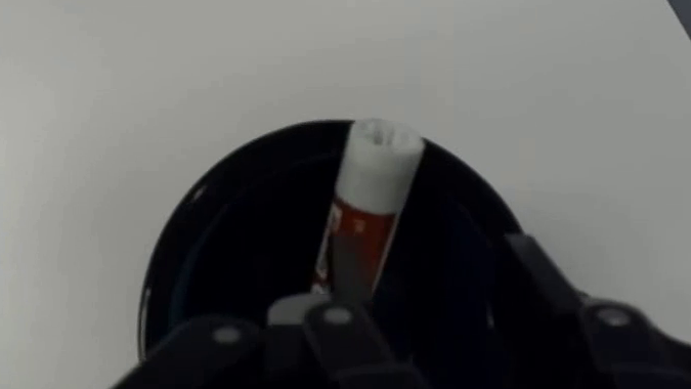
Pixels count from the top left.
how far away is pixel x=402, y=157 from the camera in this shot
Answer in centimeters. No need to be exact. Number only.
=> 19
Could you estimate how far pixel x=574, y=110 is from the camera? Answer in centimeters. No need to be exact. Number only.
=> 32
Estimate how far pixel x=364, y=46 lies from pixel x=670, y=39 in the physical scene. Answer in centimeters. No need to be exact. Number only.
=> 13
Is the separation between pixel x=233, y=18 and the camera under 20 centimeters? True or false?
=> false
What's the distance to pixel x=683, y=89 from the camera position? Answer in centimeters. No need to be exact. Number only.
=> 33
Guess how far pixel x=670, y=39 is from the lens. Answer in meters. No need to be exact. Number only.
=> 0.33
